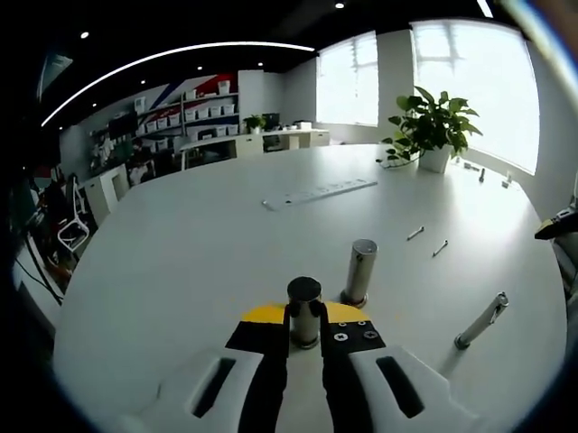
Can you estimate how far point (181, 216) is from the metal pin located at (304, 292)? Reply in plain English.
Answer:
It's about 0.33m.
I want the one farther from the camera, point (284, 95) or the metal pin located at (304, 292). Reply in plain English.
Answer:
I'd go with point (284, 95).
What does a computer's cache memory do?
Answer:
It keeps frequently used data close to the processor so it can be reached faster.
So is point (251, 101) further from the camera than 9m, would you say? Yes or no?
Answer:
no
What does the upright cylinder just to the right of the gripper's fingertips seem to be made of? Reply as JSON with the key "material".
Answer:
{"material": "metal"}
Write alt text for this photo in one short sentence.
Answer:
A robot gripper reaches toward metal cylinders on a large white table in a bright room with shelves.
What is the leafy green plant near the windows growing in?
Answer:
A white pot
